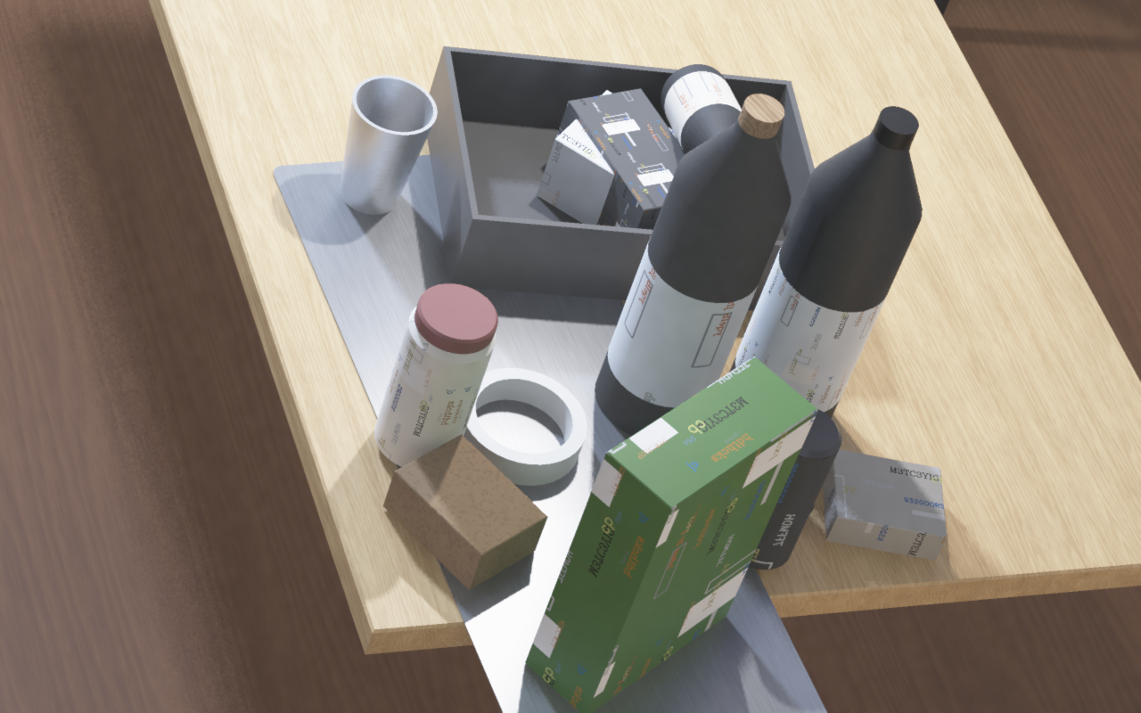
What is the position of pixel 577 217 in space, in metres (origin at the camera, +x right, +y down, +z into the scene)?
(0.005, -0.113, 2.782)

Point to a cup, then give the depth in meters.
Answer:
(383, 141), 2.664 meters

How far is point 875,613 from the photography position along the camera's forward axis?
3.805m

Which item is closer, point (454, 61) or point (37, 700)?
point (454, 61)

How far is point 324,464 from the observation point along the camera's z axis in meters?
2.535

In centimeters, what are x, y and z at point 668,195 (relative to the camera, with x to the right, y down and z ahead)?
(7.2, -11.8, 251.2)

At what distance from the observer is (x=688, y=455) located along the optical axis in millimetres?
2308

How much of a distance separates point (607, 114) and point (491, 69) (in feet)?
0.343

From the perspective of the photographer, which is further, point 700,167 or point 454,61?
point 454,61

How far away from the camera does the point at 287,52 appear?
284.5cm

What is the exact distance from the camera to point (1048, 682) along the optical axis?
12.464ft

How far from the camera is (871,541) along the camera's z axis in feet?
8.565

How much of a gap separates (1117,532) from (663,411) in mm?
383

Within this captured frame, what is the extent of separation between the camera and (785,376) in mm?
2615

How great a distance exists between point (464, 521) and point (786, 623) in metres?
1.336

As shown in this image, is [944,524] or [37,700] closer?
[944,524]

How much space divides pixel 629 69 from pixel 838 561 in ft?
1.559

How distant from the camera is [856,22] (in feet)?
10.066
